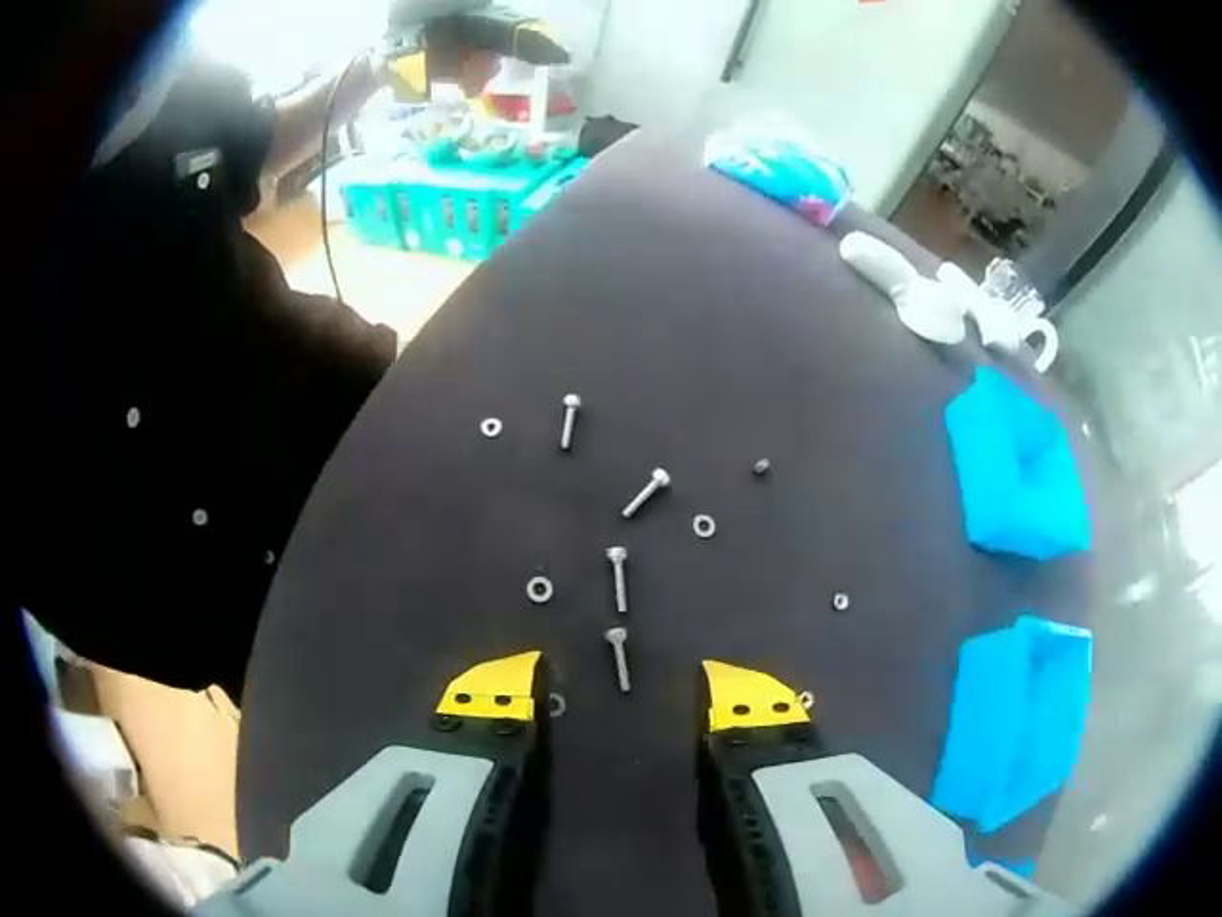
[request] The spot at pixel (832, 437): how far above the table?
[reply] It's 0.0 cm up.
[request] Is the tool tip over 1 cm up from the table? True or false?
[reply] True
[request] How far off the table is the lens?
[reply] It's 16.1 cm up.
